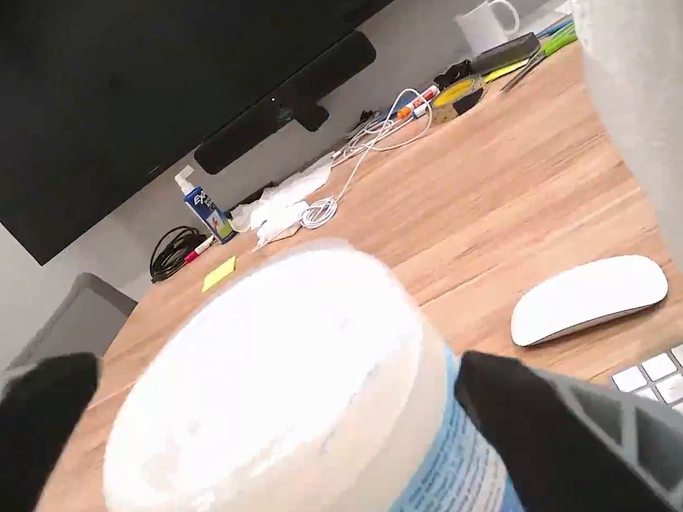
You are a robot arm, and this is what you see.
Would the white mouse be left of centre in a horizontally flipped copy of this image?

yes

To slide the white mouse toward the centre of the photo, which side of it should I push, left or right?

right

